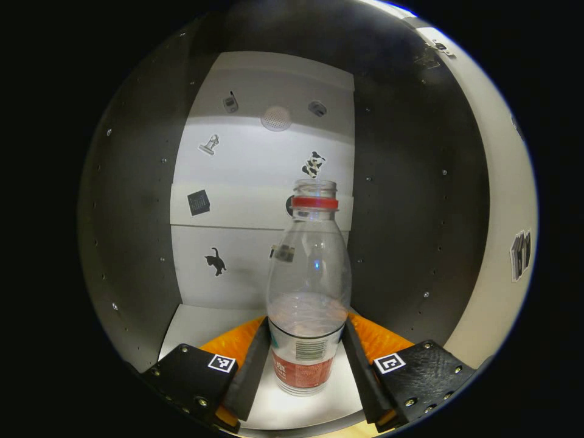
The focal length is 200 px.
1. Which is the more faraway one, the white cabinet floor near [191, 322] or the bottle near [308, 286]?
The white cabinet floor
2. The surface at [280, 269] vs the white back panel near [258, 164]: is the first one nearer the camera?
Yes
3. Work out how far the surface at [320, 133] is from the camera's viewpoint.
333mm
4. Where along the depth axis is the surface at [311, 340], counting from the camera?
102mm
5. How far is the surface at [345, 218] from where the picture was taken?
354mm
6. From this vantage point, how far off is the surface at [256, 315]?
294mm
7. Give me the depth of the surface at [225, 343].
97mm
